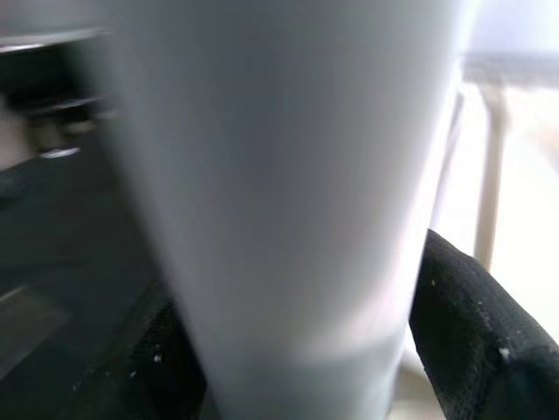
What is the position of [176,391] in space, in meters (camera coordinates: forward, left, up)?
(0.063, 0.019, -0.033)

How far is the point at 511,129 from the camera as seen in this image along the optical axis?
331 millimetres

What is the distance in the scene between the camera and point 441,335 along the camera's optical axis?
0.07 m

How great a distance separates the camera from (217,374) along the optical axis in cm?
6.6

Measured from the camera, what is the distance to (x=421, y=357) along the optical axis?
0.240 feet

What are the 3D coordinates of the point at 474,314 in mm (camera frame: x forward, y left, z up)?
(61, -34, -19)

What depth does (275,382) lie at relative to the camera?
6.2 cm

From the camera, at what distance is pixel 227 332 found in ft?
0.20

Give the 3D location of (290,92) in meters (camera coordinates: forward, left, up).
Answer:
(0.046, -0.001, 0.015)

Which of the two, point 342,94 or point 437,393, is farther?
point 437,393

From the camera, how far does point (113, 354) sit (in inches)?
2.40

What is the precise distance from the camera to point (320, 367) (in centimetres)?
6.0

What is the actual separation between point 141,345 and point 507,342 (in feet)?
0.20

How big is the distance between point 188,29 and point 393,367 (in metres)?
0.07

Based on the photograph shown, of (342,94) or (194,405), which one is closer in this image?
(342,94)

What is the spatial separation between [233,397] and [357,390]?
0.02 m

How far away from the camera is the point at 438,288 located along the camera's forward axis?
2.70 inches

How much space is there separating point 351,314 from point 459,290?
0.074 ft
